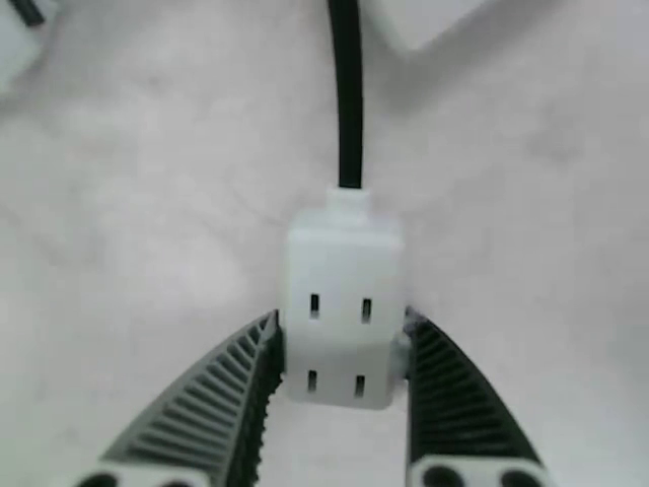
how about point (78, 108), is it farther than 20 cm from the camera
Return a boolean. false
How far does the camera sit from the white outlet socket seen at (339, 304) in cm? 10.5
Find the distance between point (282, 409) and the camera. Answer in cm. 13.8
